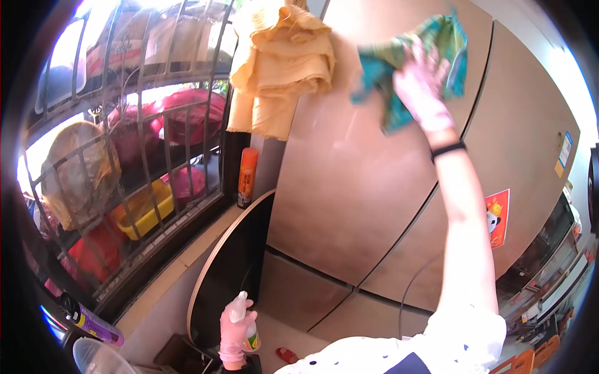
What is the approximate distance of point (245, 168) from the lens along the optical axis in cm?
70.5

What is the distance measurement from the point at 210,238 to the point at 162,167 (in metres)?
0.403

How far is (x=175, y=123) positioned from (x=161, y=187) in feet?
0.947

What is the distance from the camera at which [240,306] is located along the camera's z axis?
36.9 cm

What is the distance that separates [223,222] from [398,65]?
0.782m

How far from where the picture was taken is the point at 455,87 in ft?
0.811

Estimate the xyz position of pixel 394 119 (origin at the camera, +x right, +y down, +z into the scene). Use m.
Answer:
(0.171, -0.144, 0.349)

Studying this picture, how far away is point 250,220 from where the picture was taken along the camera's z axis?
30.27 inches

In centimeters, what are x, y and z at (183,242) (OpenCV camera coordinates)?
(-48.5, 20.0, 59.6)

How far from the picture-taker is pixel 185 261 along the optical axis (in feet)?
1.735

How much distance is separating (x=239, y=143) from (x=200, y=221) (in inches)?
14.11

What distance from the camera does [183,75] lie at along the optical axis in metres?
0.401

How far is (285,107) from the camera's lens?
0.366 m

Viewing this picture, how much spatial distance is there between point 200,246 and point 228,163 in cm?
33.5

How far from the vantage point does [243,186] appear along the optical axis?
0.750m

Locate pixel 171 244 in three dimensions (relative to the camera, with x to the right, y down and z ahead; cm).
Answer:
(-53.6, 21.1, 57.8)

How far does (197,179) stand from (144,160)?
1.367 ft

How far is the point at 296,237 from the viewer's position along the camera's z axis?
2.056ft
